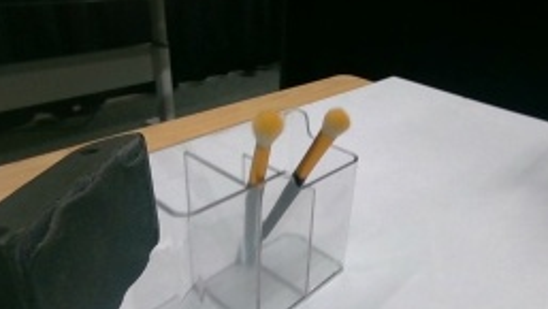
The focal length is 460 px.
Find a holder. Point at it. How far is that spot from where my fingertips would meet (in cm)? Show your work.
Where the fingertips would meet: at (382, 180), depth ≈ 11.2 cm
Holder: at (233, 273), depth ≈ 22.5 cm
Forward = object depth − fingertip depth = 22.5 − 11.2 = 11.3 cm
Right of the fingertips ≈ -6.2 cm
Down from the fingertips ≈ 4.7 cm
Straight-line distance = √(forward² + right² + down²) = √(11.3² + (-6.2)² + 4.7²) = 13.7 cm
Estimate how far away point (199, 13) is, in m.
2.363
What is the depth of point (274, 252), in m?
0.247
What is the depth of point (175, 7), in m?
2.247
